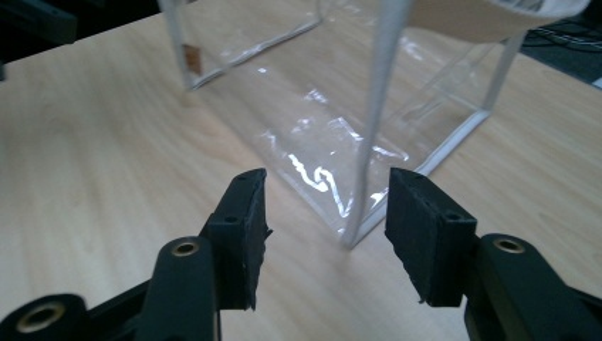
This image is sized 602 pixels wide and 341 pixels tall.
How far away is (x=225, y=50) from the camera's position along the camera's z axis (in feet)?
1.256

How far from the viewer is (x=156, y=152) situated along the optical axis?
11.24 inches

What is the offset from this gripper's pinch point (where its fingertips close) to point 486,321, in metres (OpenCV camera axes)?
(0.031, 0.026, -0.047)

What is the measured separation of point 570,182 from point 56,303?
1.101 ft

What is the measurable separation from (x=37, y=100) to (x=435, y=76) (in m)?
0.441

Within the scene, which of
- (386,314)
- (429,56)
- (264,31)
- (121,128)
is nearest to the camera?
(386,314)

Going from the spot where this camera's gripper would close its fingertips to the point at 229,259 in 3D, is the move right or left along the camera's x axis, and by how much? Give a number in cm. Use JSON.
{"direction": "left", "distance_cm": 2.6}

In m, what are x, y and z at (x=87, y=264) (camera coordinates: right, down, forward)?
(-0.155, 0.069, 0.223)

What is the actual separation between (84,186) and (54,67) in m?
0.209

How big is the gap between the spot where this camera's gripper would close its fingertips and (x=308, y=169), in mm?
157

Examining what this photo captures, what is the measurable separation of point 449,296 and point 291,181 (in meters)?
0.193

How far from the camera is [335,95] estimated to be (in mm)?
325

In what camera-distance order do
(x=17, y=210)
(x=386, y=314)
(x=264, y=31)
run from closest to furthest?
(x=386, y=314)
(x=17, y=210)
(x=264, y=31)

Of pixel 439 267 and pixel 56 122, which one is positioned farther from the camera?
pixel 56 122

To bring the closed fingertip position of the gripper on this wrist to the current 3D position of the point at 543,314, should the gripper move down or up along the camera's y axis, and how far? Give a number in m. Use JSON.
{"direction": "down", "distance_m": 0.017}

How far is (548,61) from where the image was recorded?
370mm

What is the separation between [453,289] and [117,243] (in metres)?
0.237

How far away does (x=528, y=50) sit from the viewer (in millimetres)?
384

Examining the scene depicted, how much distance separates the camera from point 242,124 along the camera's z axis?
0.997 feet

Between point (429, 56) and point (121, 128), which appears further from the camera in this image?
point (429, 56)

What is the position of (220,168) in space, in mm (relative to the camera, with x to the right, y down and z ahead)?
(-70, -1, 271)

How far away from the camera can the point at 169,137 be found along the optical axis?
0.296 metres

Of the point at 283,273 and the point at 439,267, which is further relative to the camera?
the point at 283,273

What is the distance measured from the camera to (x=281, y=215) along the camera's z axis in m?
0.243

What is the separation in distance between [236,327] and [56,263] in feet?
0.474

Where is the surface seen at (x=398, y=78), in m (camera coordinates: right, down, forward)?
(0.108, -0.101, 0.340)

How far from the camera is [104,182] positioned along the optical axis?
26.8 centimetres
